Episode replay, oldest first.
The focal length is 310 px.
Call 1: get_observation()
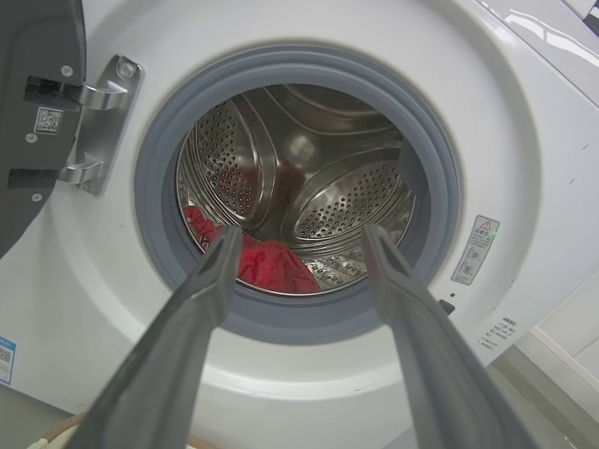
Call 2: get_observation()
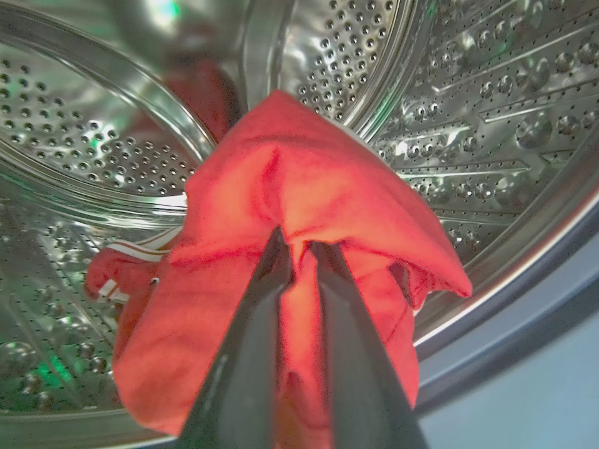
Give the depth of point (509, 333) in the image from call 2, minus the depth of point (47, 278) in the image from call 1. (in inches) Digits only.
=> -7.6
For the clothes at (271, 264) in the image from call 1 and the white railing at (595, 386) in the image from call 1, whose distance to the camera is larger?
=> white railing
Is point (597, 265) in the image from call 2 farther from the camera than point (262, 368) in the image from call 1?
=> No.
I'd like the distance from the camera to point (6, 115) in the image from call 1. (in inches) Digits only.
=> 8.1
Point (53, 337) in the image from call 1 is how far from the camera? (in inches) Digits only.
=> 15.6
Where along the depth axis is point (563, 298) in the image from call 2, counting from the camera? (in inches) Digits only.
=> 5.7
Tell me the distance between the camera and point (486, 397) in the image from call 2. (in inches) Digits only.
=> 6.0
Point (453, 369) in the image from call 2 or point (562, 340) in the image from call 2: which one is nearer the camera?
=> point (562, 340) in the image from call 2
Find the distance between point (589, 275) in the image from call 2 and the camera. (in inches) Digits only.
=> 5.4
